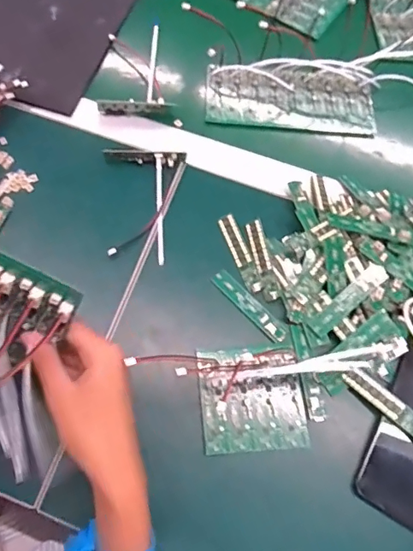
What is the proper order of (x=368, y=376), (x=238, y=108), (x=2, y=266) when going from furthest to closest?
(x=238, y=108) > (x=368, y=376) > (x=2, y=266)

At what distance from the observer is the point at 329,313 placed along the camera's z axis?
44.7cm

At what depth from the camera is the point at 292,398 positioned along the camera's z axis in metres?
0.431

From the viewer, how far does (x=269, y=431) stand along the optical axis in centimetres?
42.1

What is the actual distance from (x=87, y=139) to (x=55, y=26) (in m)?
0.183

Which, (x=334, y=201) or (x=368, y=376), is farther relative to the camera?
(x=334, y=201)

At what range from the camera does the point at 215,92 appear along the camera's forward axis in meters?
0.544

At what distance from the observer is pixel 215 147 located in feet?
1.702

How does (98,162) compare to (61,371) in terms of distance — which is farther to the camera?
(98,162)

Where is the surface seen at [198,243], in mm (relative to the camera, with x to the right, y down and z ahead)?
(-9, -34, 477)

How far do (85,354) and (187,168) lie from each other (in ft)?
0.817

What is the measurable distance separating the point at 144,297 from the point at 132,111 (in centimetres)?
21.6

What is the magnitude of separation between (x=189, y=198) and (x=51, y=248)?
0.150 meters

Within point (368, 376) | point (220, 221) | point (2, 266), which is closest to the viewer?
point (2, 266)

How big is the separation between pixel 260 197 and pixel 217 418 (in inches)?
8.83

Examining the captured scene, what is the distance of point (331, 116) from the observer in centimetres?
55.4

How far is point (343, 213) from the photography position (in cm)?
47.5

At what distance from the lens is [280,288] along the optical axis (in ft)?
1.520

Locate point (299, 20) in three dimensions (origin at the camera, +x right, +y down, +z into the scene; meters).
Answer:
(0.120, -0.333, 0.596)

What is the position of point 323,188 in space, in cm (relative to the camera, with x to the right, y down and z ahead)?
(12.2, -9.4, 50.4)

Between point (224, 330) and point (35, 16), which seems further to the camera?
point (35, 16)

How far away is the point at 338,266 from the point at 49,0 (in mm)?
491

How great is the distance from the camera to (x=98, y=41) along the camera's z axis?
55.6cm
